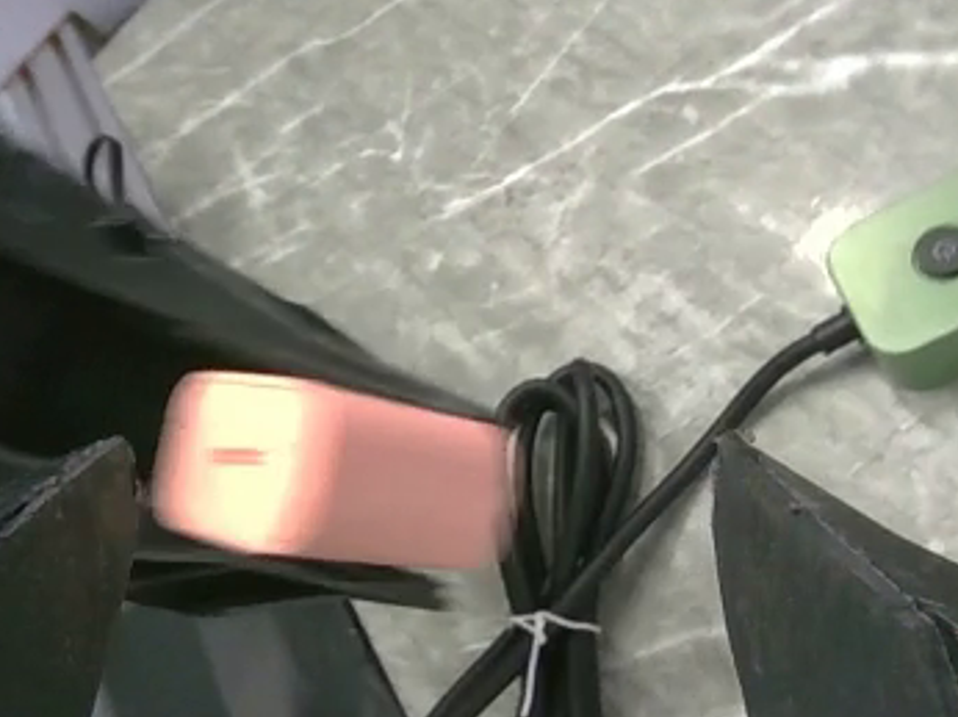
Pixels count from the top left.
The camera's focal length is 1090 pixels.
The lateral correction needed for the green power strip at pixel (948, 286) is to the right.
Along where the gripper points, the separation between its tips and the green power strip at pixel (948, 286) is 12.5 cm.
